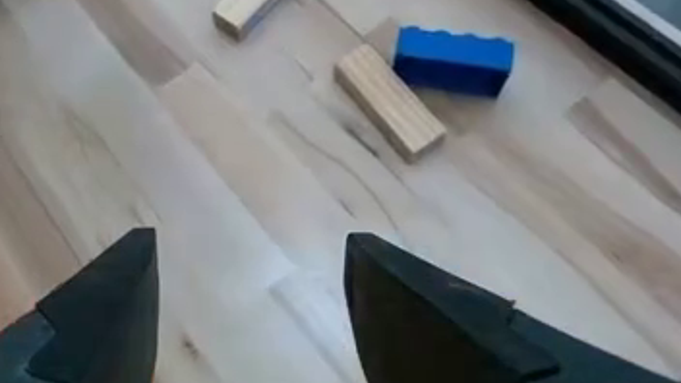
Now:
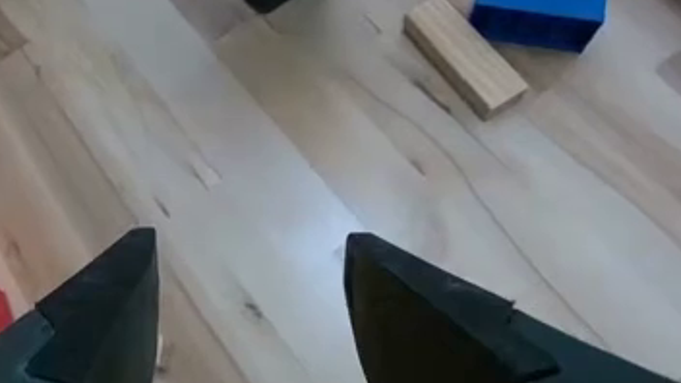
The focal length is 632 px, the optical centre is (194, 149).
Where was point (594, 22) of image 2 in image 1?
[504, 71]
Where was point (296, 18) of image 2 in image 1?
[234, 65]
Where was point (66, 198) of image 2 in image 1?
[13, 240]
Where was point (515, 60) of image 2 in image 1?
[435, 106]
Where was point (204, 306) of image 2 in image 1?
hidden
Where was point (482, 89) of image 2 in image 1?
[404, 134]
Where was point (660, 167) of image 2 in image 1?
[569, 205]
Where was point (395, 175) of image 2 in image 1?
[325, 215]
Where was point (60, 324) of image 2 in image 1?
on the gripper
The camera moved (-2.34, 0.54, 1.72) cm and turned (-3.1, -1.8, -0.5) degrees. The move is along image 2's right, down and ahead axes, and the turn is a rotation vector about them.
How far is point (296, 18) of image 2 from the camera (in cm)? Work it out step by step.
In image 1: (234, 65)
Lens distortion: small
Corrected for the turn = (234, 65) rotated by (3.1, 1.8, 0.5) degrees = (255, 30)
Parallax in x = 255 - 296 = -41 px
Pixels from centre = 255 - 194 = 61 px
Depth = (focal length * move right - pixels from centre * move ahead) / parallax = (632 * (-2.34) - 61 * 1.72) / (-41) = (-1478.88 - 104.92) / (-41) = -1583.8 / (-41) = 38.6 cm
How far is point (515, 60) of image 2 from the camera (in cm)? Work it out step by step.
In image 1: (435, 106)
Lens distortion: small
Corrected for the turn = (435, 106) rotated by (3.1, 1.8, 0.5) degrees = (460, 73)
Parallax in x = 460 - 515 = -55 px
Pixels from centre = 460 - 194 = 266 px
Depth = (focal length * move right - pixels from centre * move ahead) / parallax = (632 * (-2.34) - 266 * 1.72) / (-55) = (-1478.88 - 457.52) / (-55) = -1936.4 / (-55) = 35.2 cm
